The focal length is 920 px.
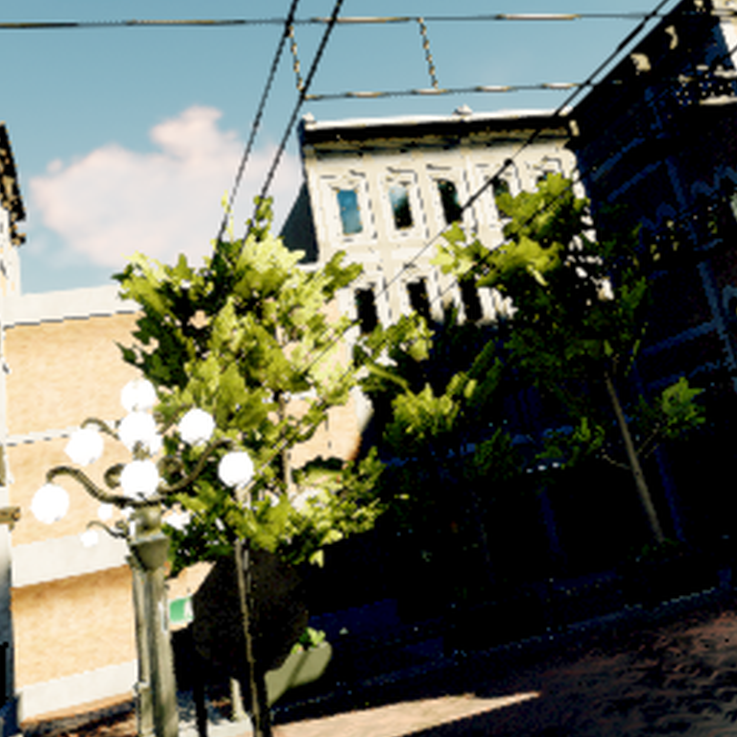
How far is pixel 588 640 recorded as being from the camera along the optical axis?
1669cm

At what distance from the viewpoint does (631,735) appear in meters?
10.6

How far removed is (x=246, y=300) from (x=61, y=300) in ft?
26.6

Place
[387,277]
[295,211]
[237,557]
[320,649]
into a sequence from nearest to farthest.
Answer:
[237,557] → [320,649] → [387,277] → [295,211]

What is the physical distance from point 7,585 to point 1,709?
2201mm

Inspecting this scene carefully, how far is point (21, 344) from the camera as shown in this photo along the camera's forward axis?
2325 centimetres

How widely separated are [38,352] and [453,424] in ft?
37.1

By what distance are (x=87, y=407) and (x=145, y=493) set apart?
17955mm

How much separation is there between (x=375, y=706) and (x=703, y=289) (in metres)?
11.9

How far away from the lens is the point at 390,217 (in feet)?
89.4

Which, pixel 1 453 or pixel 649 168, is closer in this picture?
pixel 1 453

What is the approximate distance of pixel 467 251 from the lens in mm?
18460

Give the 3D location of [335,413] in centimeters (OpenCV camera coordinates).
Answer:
(-79, 88, 2464)

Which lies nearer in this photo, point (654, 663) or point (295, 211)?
point (654, 663)

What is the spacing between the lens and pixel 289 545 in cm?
1623

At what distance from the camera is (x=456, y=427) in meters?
17.4

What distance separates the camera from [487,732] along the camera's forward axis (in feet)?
39.6

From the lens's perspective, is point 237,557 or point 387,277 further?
point 387,277

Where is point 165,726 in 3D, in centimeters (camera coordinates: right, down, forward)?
(-127, 217, 665)

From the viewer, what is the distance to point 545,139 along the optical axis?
28.9m

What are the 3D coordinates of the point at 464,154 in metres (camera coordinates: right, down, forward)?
(3.05, -6.83, 28.07)

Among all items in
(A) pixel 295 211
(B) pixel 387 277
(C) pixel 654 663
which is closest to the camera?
(C) pixel 654 663

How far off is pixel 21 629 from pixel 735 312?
1721cm
